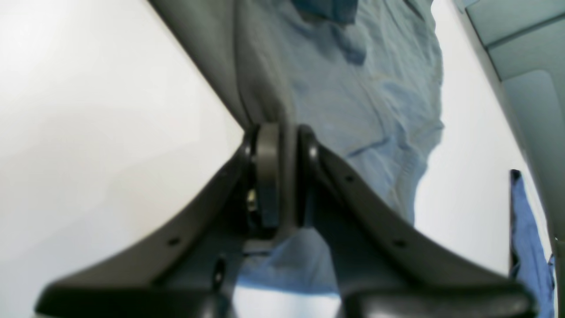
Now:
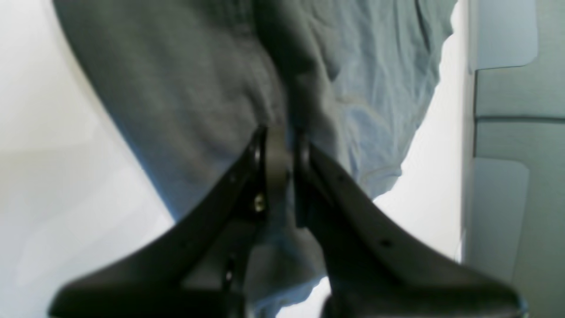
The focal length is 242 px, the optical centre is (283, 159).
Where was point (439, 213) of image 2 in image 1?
[493, 142]
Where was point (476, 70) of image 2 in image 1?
[465, 9]
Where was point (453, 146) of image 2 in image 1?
[477, 80]
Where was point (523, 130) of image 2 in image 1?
[533, 40]
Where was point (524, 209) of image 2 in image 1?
out of view
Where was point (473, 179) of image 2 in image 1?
[508, 103]
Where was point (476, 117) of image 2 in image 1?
[484, 48]
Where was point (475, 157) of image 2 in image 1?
[500, 82]
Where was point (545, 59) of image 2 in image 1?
out of view
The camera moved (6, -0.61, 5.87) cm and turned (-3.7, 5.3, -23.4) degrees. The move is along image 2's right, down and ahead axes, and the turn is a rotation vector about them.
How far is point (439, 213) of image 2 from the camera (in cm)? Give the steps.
Same point in image 1: (493, 142)
Lens distortion: small
With the camera's turn undone = (493, 142) rotated by (3.7, -5.3, 23.4) degrees = (450, 203)
Disparity in x = 450 - 439 = 11 px
Pixels from centre = 450 - 283 = 167 px
Depth = (focal length · move right - pixels from centre · move ahead) / disparity = (242 · 6 - 167 · 5.87) / 11 = (1452 - 980.29) / 11 = 471.71 / 11 = 42.9 cm
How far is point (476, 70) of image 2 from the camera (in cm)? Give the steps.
Same point in image 1: (465, 9)
Lens distortion: small
With the camera's turn undone = (465, 9) rotated by (3.7, -5.3, 23.4) degrees = (482, 77)
Disparity in y = 77 - 70 = 7 px, too small to triangulate
Depth by eye ≈ 48.5 cm
